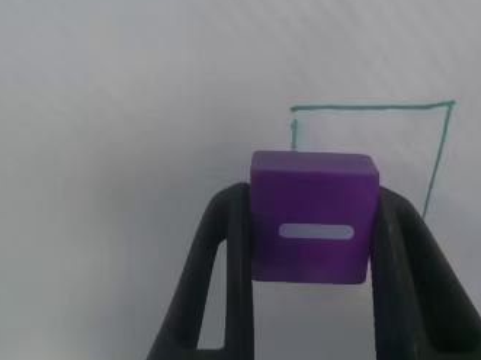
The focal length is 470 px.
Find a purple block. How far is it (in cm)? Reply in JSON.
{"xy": [314, 187], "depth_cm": 10.9}
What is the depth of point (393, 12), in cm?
12.4
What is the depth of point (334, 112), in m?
0.14
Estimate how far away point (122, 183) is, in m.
0.14
